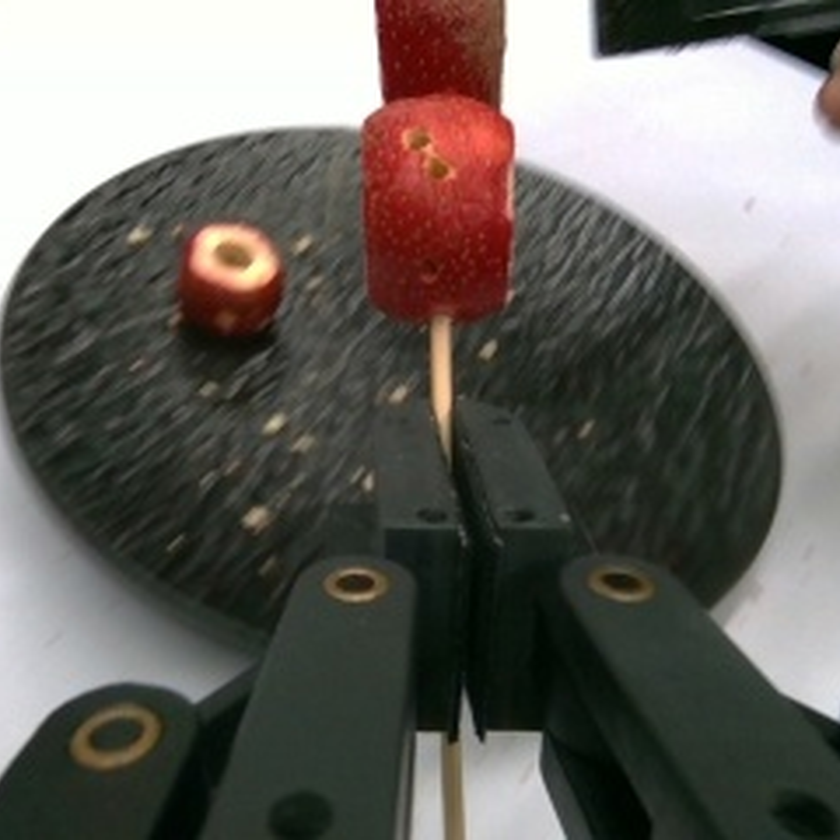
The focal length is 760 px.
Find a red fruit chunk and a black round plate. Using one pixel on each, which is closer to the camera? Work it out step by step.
Red fruit chunk: at (435, 138), depth ≈ 8.2 cm
Black round plate: at (194, 435), depth ≈ 18.5 cm
Depths: 8.2 < 18.5
Closer: red fruit chunk
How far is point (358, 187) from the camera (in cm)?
26.6
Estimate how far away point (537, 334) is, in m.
0.235
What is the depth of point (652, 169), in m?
0.340
